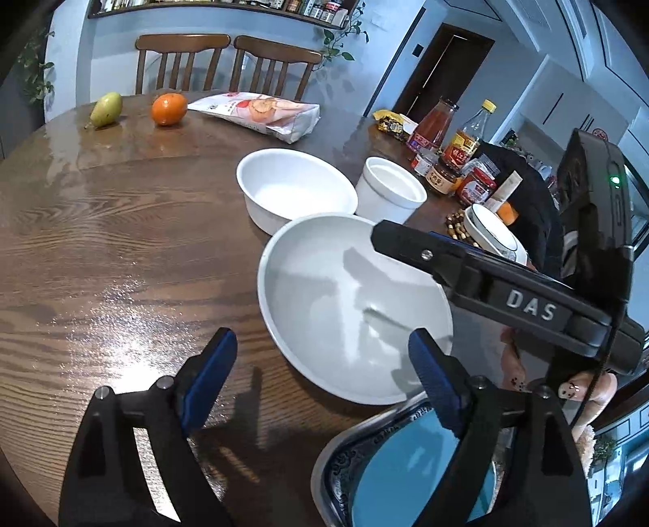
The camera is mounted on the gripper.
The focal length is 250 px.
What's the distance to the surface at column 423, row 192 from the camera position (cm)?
28.0 centimeters.
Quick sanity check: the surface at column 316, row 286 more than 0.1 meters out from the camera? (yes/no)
Yes.
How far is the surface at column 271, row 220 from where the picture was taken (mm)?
200 millimeters.
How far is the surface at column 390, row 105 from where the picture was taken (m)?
2.997 meters.
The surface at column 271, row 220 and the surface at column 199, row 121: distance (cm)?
29.8 centimeters.
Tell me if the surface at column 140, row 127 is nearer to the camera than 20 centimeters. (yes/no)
No.
